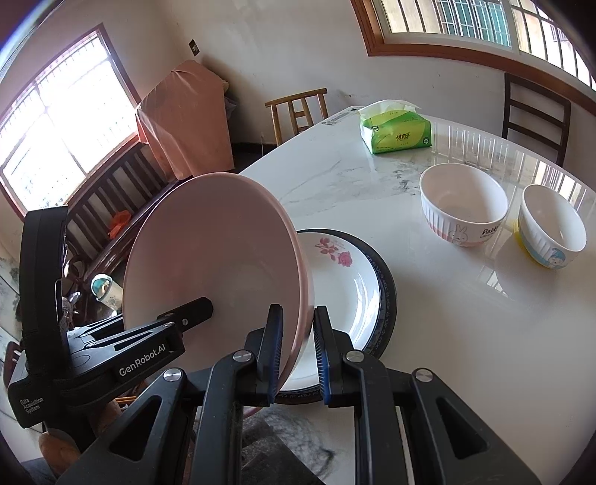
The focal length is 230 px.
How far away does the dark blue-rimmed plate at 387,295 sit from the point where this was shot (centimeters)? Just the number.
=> 19.0
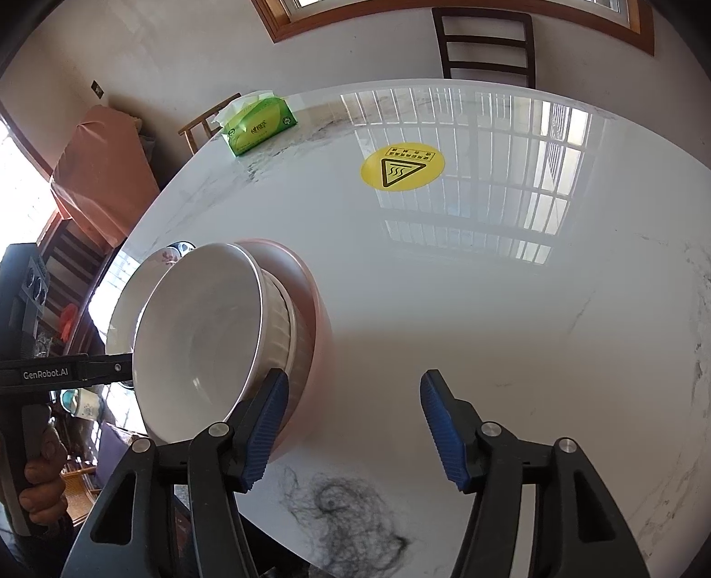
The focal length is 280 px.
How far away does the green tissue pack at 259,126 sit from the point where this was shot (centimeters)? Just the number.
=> 42.7
